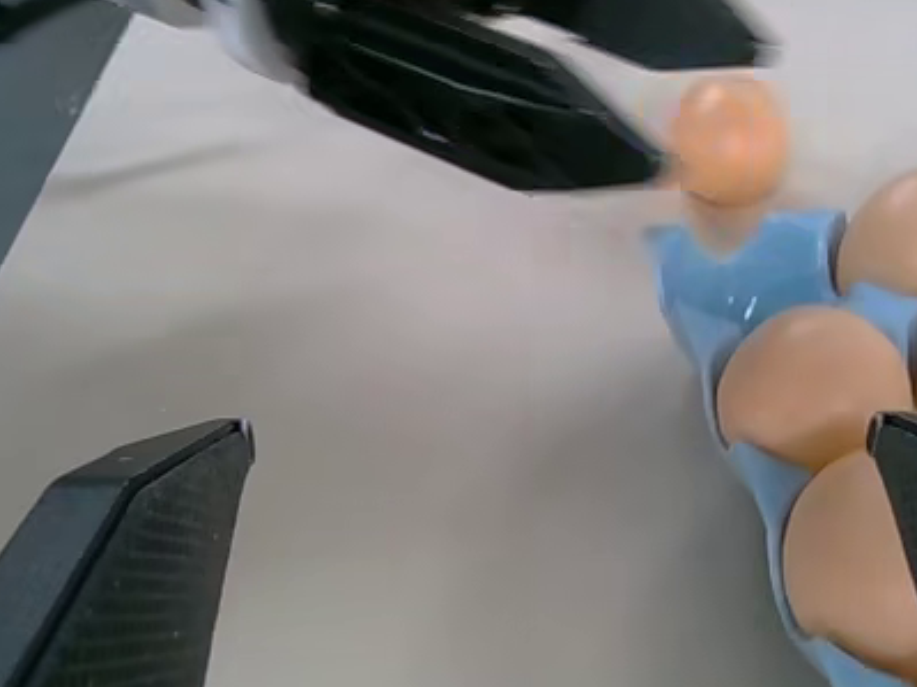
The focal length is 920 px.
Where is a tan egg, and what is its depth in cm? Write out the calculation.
Pixel: (800, 391)
Edges: (742, 441), (878, 331)
Span in the image = √((878 − 742)² + (441 − 331)²) = 175 px
Actual span ≈ 3.8 cm
Distance from the camera = focal length × actual span / span in the image = 920 × 3.8 / 175 = 20.0 cm
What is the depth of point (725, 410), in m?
0.200
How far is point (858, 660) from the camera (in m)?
0.159
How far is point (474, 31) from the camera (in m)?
0.184
